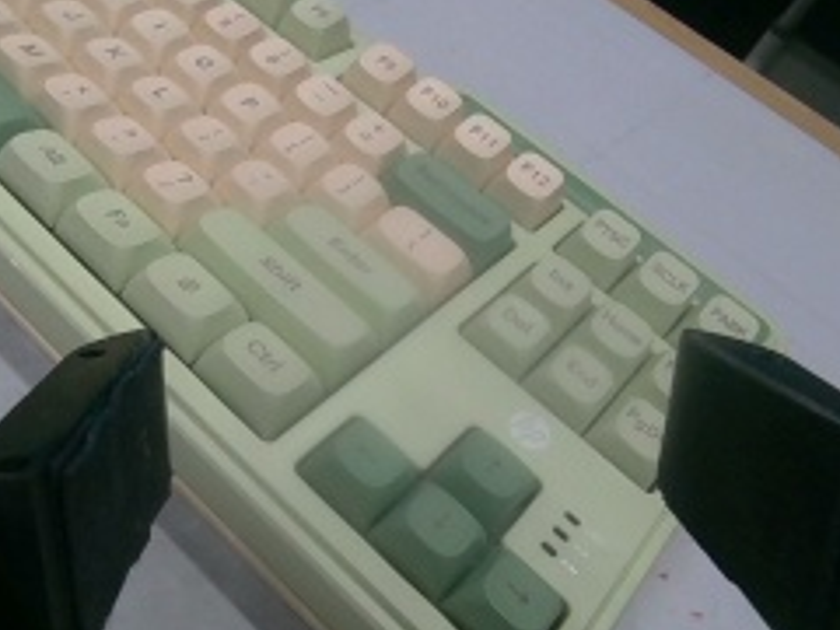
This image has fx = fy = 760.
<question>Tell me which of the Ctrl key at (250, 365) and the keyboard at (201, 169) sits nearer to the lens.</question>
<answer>The Ctrl key</answer>
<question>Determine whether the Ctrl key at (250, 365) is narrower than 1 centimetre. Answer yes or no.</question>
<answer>No</answer>
